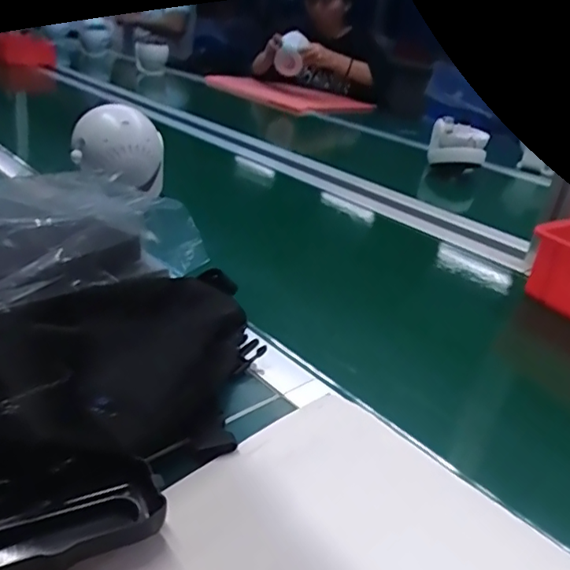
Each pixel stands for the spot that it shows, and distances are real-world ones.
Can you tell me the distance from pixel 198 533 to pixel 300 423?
0.383ft

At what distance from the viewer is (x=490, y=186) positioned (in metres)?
1.24

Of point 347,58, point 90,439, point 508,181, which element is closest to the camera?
point 90,439

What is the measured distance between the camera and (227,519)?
328mm

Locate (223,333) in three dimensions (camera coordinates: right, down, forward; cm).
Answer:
(-4.8, 3.8, 42.3)

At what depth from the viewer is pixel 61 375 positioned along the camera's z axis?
1.209ft

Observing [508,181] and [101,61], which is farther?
[101,61]

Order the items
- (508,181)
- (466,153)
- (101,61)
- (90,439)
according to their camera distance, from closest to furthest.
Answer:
(90,439), (466,153), (508,181), (101,61)

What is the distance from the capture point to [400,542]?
1.128ft

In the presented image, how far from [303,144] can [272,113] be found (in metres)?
0.13

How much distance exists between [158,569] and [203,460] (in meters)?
0.08

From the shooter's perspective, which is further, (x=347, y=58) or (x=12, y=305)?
(x=347, y=58)

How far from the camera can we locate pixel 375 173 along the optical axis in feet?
6.23

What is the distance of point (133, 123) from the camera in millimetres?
701

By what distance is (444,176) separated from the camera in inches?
43.32

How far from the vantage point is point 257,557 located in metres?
0.31

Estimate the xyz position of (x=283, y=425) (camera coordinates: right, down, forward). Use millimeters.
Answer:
(-1, 104, 401)

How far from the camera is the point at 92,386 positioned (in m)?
0.36

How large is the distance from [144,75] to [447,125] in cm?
103.5

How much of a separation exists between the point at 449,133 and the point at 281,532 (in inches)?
39.21

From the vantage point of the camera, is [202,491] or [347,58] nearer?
[202,491]

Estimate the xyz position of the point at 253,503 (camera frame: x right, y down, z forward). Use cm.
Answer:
(-2.0, 13.8, 34.2)

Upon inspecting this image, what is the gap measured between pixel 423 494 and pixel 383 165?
5.340ft
